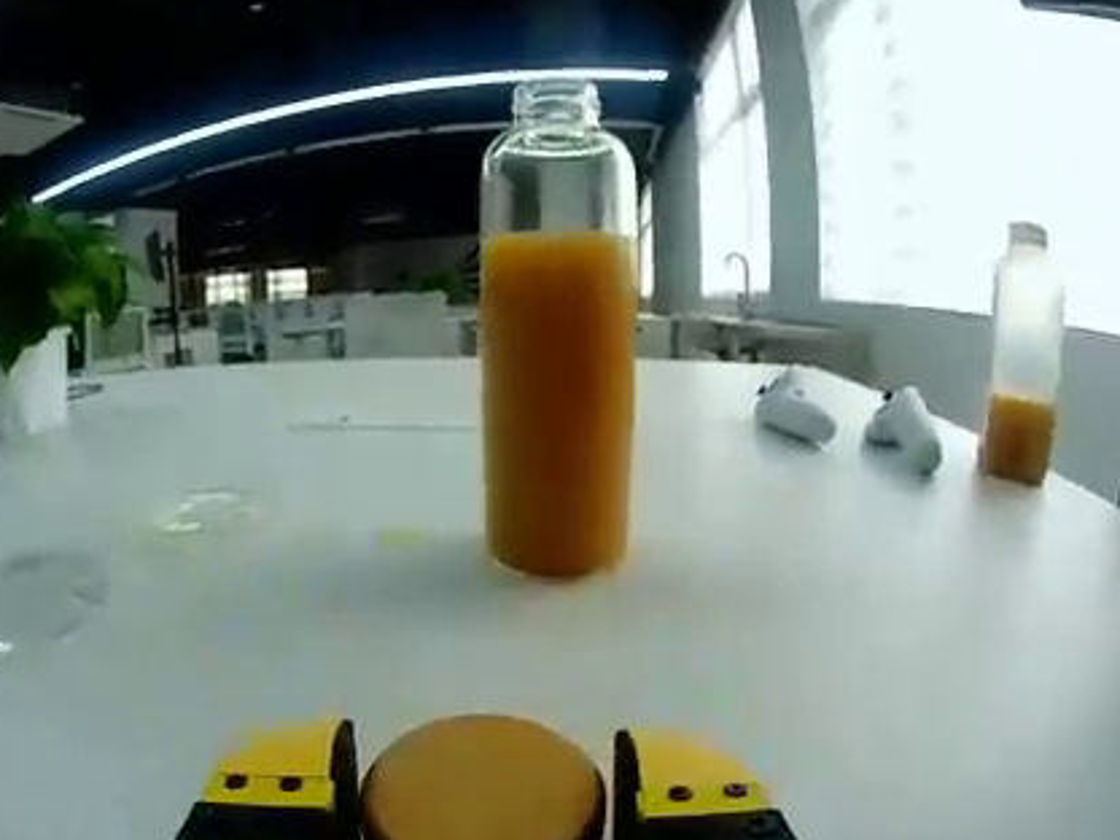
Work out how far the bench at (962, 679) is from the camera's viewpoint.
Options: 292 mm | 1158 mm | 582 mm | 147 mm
147 mm
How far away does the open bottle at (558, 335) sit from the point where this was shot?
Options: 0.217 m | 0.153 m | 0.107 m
0.217 m
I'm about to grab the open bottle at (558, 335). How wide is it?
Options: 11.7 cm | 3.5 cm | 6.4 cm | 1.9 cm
6.4 cm
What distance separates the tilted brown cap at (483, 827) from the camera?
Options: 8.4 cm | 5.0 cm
8.4 cm
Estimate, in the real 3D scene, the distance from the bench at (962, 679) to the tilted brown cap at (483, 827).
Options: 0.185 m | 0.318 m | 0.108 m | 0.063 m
0.185 m
